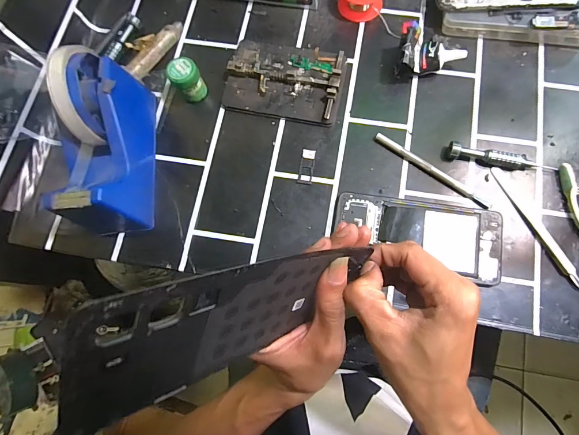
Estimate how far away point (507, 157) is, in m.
0.34
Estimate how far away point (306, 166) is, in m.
0.36
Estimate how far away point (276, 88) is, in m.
0.36
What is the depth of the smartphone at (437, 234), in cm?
33.4
